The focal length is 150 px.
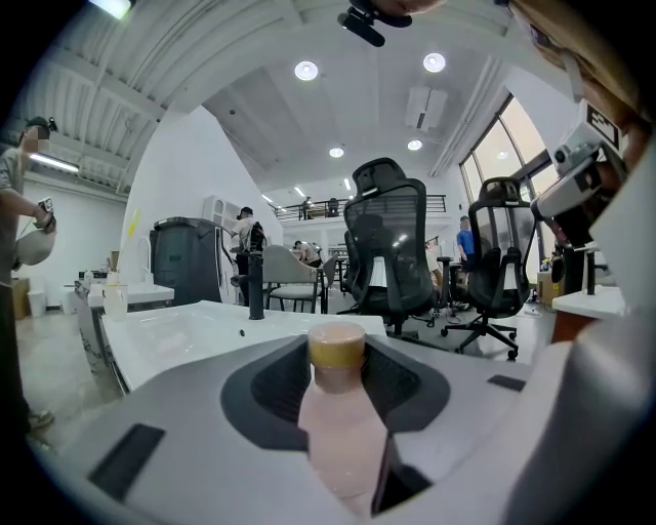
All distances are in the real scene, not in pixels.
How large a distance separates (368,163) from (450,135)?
5254 millimetres

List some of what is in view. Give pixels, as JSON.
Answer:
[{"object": "pale pink bottle", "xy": [338, 430]}]

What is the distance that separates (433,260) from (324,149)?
565.6cm

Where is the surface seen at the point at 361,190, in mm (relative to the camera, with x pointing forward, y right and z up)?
(817, 174, 398)

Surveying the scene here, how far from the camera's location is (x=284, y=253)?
1055 mm

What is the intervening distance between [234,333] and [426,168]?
7.653 meters

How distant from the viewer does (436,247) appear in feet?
18.452

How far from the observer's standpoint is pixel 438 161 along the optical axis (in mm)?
4322

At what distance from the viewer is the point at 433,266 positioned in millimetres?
1643

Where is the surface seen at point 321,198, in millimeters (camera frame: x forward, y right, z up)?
(6591, -400, 2778)

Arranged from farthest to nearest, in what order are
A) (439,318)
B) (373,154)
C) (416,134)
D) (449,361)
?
1. (373,154)
2. (416,134)
3. (439,318)
4. (449,361)

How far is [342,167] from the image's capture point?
5833 millimetres

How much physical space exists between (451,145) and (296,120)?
496.8cm

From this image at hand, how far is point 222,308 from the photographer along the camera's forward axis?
47.6 cm

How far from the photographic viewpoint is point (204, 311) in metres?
0.429

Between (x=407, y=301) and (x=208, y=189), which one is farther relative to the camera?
(x=208, y=189)

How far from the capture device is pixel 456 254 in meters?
4.561

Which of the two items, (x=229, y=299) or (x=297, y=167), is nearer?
(x=229, y=299)
